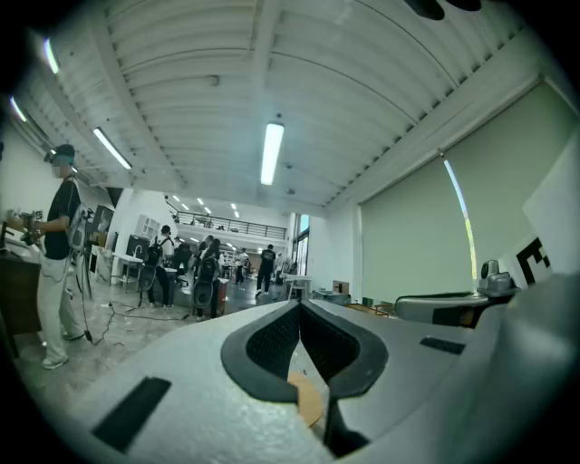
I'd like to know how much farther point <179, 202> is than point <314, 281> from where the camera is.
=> 0.76 meters
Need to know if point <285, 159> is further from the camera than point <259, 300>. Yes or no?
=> no
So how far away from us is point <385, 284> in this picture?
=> 1.80 meters
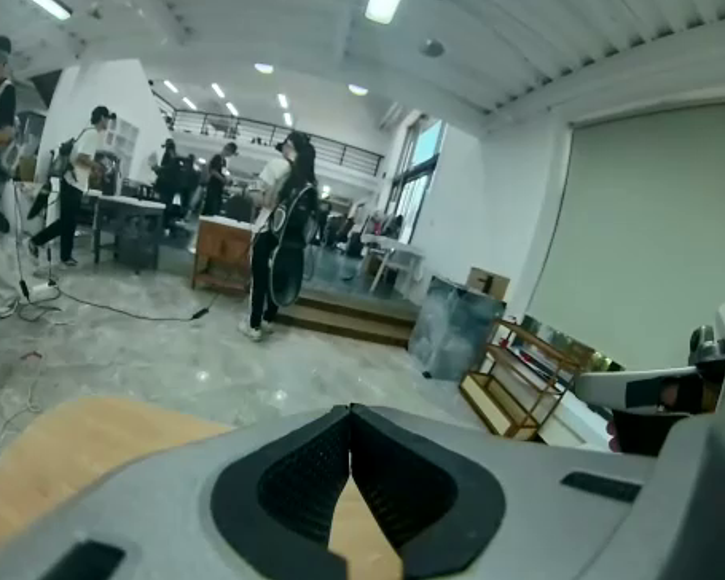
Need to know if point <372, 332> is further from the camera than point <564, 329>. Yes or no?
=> yes
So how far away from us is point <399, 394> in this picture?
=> 1.60 meters
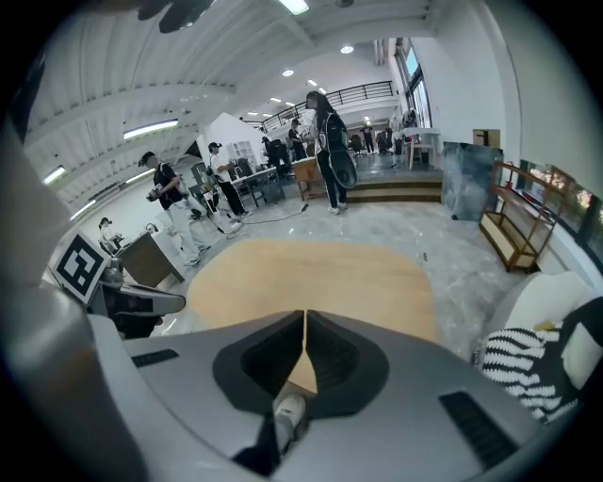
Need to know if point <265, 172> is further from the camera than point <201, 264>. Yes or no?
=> yes
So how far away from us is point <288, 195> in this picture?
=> 3.20 meters
